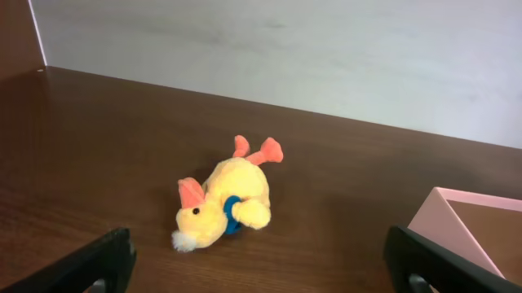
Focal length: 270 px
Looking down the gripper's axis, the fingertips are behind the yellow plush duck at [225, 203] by 14.5 cm.
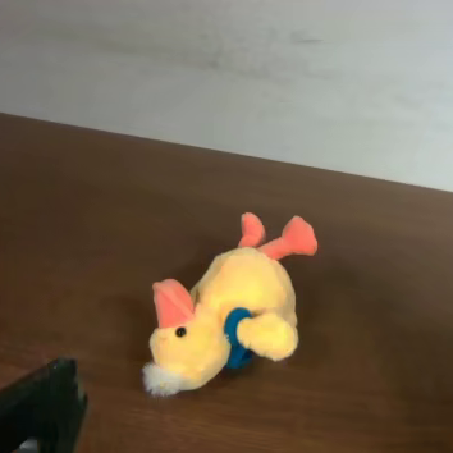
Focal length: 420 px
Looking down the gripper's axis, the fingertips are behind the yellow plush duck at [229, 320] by 14.5 cm.
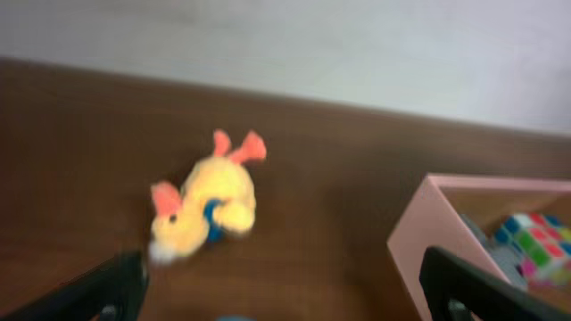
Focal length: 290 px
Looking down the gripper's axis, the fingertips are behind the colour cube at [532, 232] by 16.5 cm.
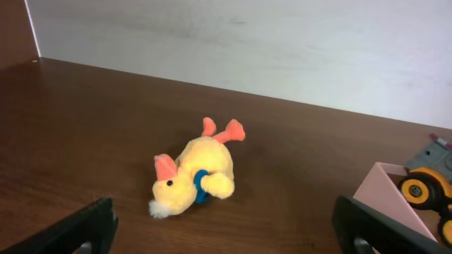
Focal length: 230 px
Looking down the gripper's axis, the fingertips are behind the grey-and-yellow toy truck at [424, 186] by 10.9 cm.
